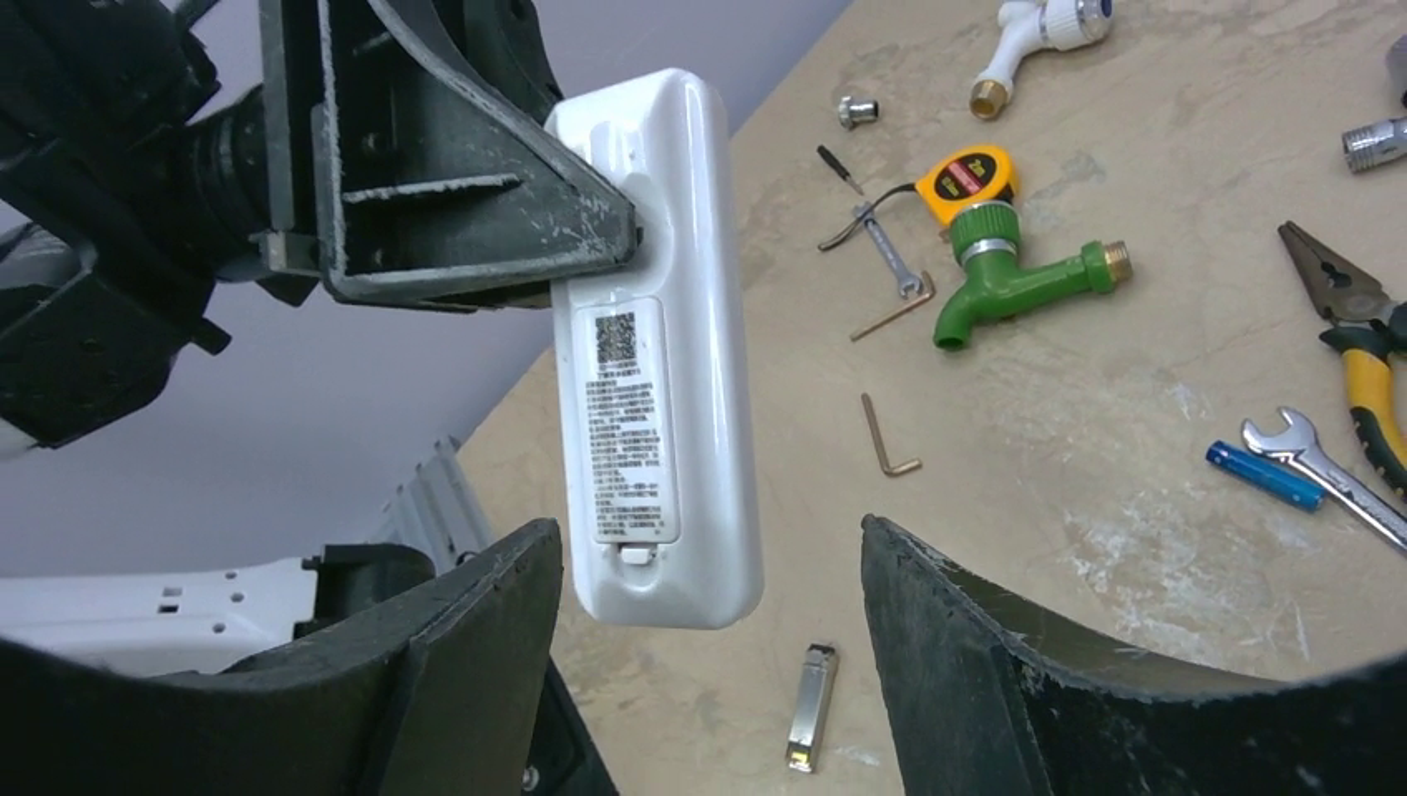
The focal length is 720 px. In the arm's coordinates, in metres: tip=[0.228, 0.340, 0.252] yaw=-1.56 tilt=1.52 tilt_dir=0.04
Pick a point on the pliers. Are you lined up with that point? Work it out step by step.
Pliers: pixel (1351, 299)
Spot straight below the gripper: (758, 571)
Gap right in the image ≈ 0.183 m
Gap up in the image ≈ 0.153 m
Image right, in the arm's axes = (cos(yaw), sin(yaw)) = (cos(-1.56), sin(-1.56)) = (0.011, -1.000)
Image up, in the arm's axes = (-sin(yaw), cos(yaw)) = (1.000, 0.011)
Move = gap right × image right + gap up × image up = 0.183 × (0.011, -1.000) + 0.153 × (1.000, 0.011) = (0.155, -0.181) m
New position = tip + move = (0.228, 0.340) + (0.155, -0.181) = (0.383, 0.159) m
Length of the move = √(0.155² + (-0.181)²) = 0.238 m
Lined up (within 0.02 m)? 0.238 ≥ 0.02, so no
